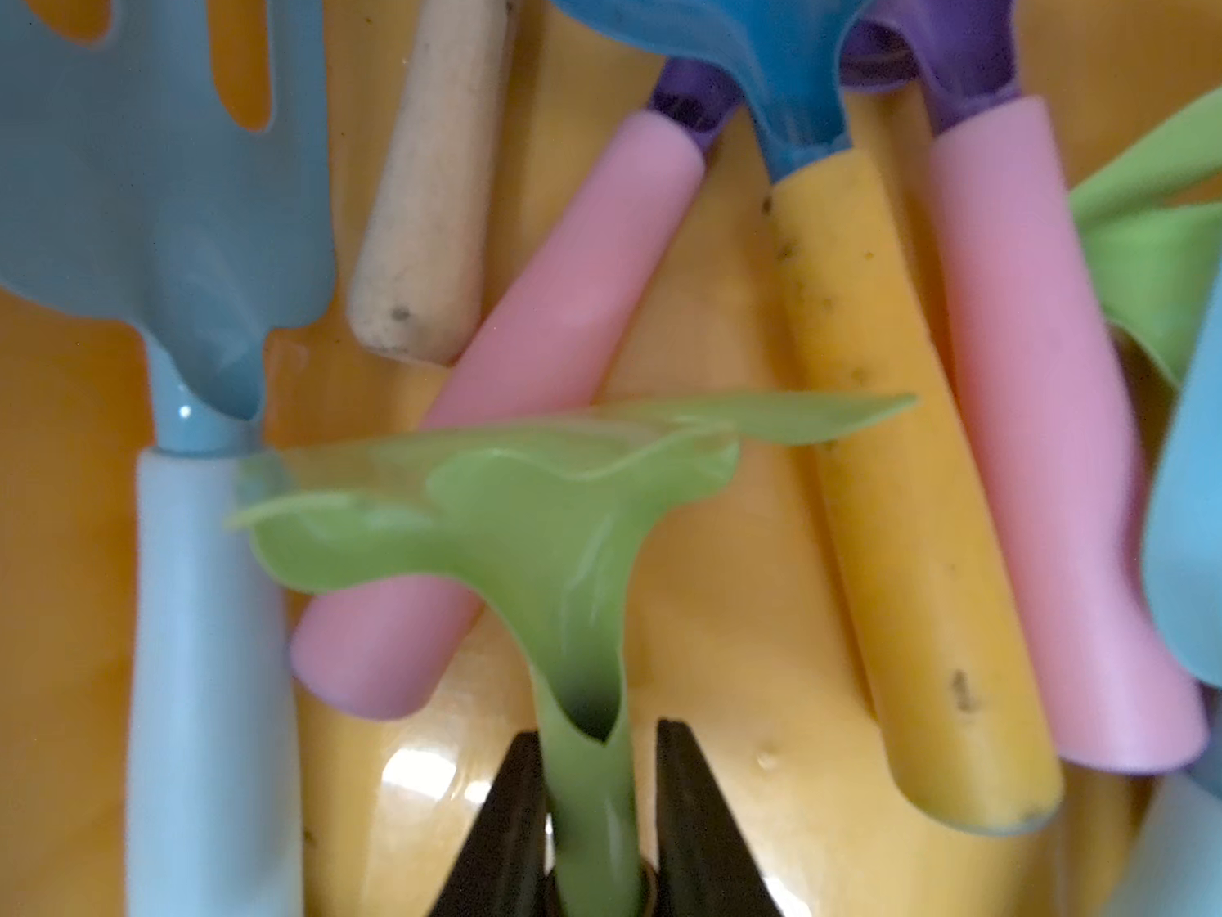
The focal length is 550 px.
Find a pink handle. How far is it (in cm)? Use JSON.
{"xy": [1043, 393], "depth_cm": 8.4}
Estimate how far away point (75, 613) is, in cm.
8.5
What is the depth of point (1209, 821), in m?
0.09
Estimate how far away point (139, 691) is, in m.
0.08
